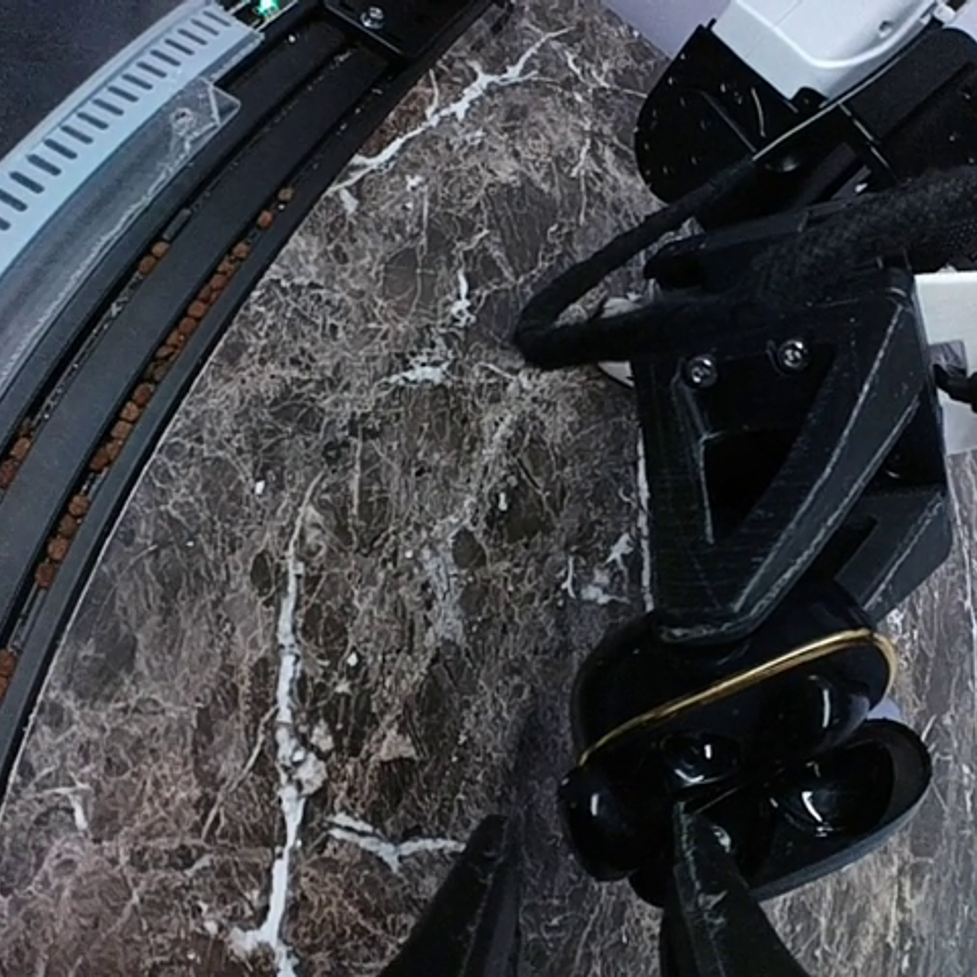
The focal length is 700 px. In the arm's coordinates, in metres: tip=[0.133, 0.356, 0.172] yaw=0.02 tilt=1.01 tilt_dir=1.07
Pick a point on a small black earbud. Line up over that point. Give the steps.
Small black earbud: pixel (605, 811)
Spot straight below the gripper: (585, 842)
Error right in the picture ≈ 0.003 m
Error up in the picture ≈ 0.005 m
Picture right, in the arm's axes = (cos(yaw), sin(yaw)) = (cos(0.02), sin(0.02)) = (1.000, 0.020)
Picture up, in the arm's axes = (-sin(yaw), cos(yaw)) = (-0.020, 1.000)
Move = error right × picture right + error up × picture up = 0.003 × (1.000, 0.020) + 0.005 × (-0.020, 1.000) = (0.003, 0.005) m
Target = tip + move = (0.133, 0.356) + (0.003, 0.005) = (0.136, 0.361) m
Length of the move = √(0.003² + 0.005²) = 0.006 m
Lined up before moving (within 0.02 m)? 0.006 < 0.02, so yes
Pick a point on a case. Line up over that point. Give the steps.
Case: pixel (772, 703)
Spot straight below the gripper: (585, 842)
Error right in the picture ≈ 0.020 m
Error up in the picture ≈ 0.021 m
Picture right, in the arm's axes = (cos(yaw), sin(yaw)) = (cos(0.02), sin(0.02)) = (1.000, 0.020)
Picture up, in the arm's axes = (-sin(yaw), cos(yaw)) = (-0.020, 1.000)
Move = error right × picture right + error up × picture up = 0.020 × (1.000, 0.020) + 0.021 × (-0.020, 1.000) = (0.020, 0.021) m
Target = tip + move = (0.133, 0.356) + (0.020, 0.021) = (0.153, 0.377) m
Length of the move = √(0.020² + 0.021²) = 0.029 m
Lined up before moving (within 0.02 m)? 0.029 ≥ 0.02, so no
